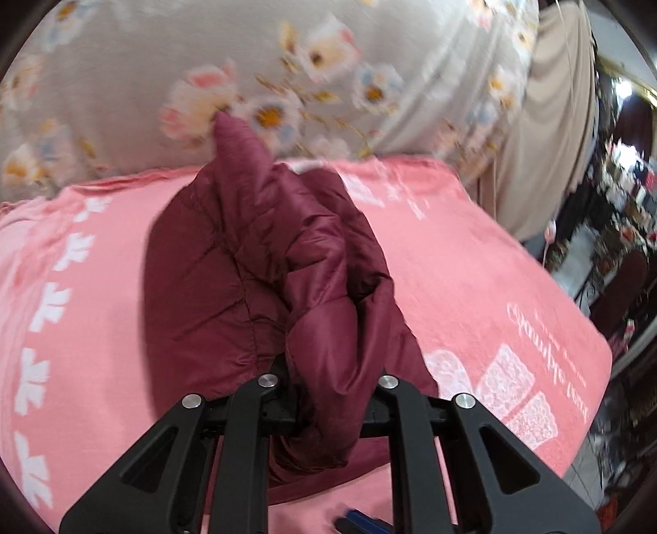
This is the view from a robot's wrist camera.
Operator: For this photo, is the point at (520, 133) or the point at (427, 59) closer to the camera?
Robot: point at (427, 59)
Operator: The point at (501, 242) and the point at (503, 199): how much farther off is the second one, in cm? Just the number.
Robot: 23.4
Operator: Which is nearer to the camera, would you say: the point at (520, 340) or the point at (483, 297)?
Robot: point at (520, 340)
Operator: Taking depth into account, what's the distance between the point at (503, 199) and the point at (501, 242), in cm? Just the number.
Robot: 38.1
